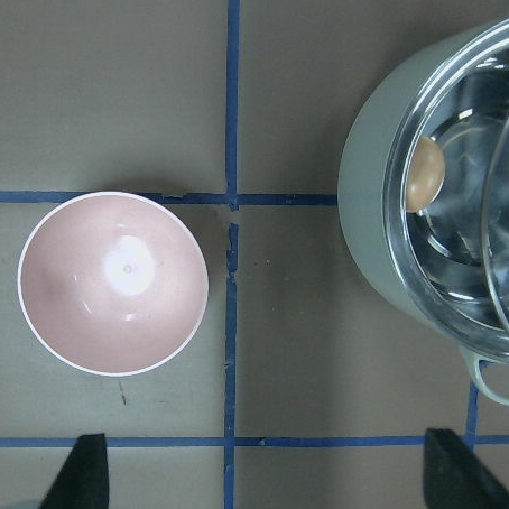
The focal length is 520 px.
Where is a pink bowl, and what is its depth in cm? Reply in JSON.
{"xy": [112, 279], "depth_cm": 46.5}
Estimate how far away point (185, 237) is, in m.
0.423
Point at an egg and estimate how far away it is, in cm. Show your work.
Location: (426, 170)
Edge pixels: (421, 209), (431, 139)
Apparent size = sqrt((431 - 421)^2 + (209 - 139)^2) = 71 px
Actual size: about 5.3 cm
Distance from the camera = focal length * actual size / apparent size = 520 * 5.3 / 71 = 38.8 cm
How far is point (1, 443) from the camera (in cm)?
50.1
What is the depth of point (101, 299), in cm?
46.6
